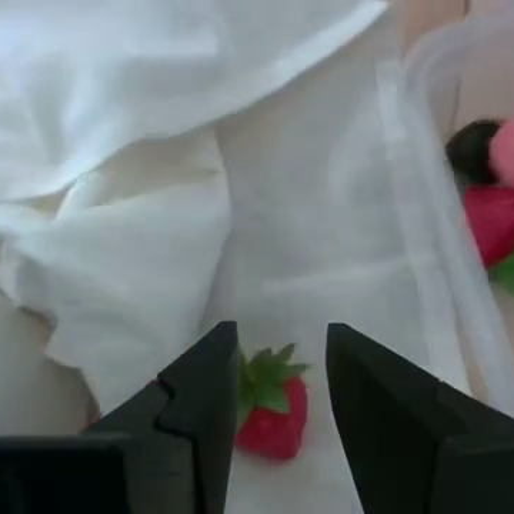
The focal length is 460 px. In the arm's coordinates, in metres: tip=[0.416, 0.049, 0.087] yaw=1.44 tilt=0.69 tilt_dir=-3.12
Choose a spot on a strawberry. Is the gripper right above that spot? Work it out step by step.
Strawberry: at (271, 414)
Where the gripper would land: (290, 368)
Gap right in the picture ≈ -0.006 m
Gap up in the picture ≈ -0.016 m
Picture right, in the arm's axes = (cos(yaw), sin(yaw)) = (cos(1.44), sin(1.44)) = (0.130, 0.991)
Picture up, in the arm's axes = (-sin(yaw), cos(yaw)) = (-0.991, 0.130)
Move = gap right × picture right + gap up × picture up = -0.006 × (0.130, 0.991) + (-0.016) × (-0.991, 0.130) = (0.015, -0.008) m
Goal = tip + move = (0.416, 0.049) + (0.015, -0.008) = (0.431, 0.041) m
Length of the move = √(0.015² + (-0.008)²) = 0.017 m
Lined up (within 0.02 m)? 0.017 < 0.02, so yes
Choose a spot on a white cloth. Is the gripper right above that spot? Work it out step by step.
White cloth: at (109, 157)
Where the gripper would land: (290, 368)
Gap right in the picture ≈ -0.057 m
Gap up in the picture ≈ 0.065 m
Picture right, in the arm's axes = (cos(yaw), sin(yaw)) = (cos(1.44), sin(1.44)) = (0.130, 0.991)
Picture up, in the arm's axes = (-sin(yaw), cos(yaw)) = (-0.991, 0.130)
Move = gap right × picture right + gap up × picture up = -0.057 × (0.130, 0.991) + 0.065 × (-0.991, 0.130) = (-0.072, -0.048) m
Goal = tip + move = (0.416, 0.049) + (-0.072, -0.048) = (0.344, 0.001) m
Length of the move = √((-0.072)² + (-0.048)²) = 0.087 m
Lined up (within 0.02 m)? 0.087 ≥ 0.02, so no
